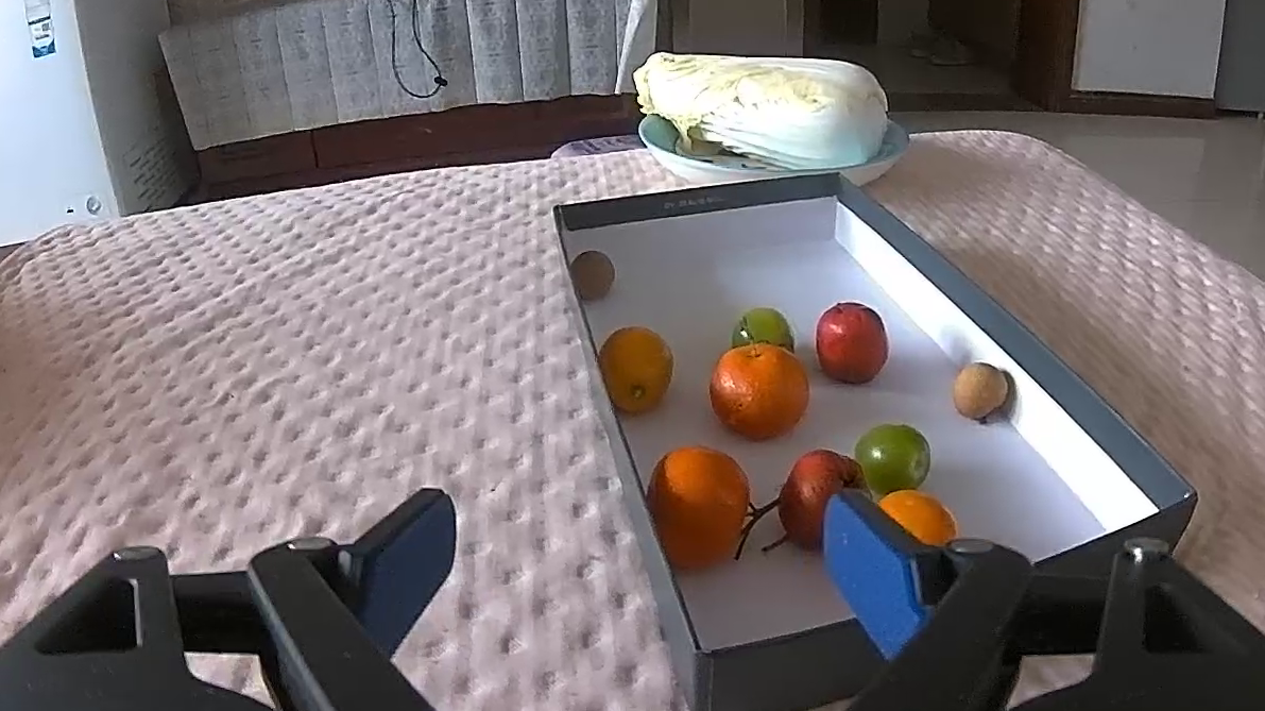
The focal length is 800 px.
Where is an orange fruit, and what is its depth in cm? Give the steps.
Pixel: (758, 388)
Edge pixels: (710, 392), (809, 392)
Size in the image = 809 − 710 = 99 px
Physical size ≈ 3.9 cm
Depth = focal length × physical size / size in the image = 800 × 3.9 / 99 = 31.5 cm
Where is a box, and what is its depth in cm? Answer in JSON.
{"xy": [1059, 479], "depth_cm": 27.8}
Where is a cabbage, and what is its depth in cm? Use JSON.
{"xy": [788, 115], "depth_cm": 53.1}
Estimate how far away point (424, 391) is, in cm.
35.6
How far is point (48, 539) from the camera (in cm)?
26.1
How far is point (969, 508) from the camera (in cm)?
27.1
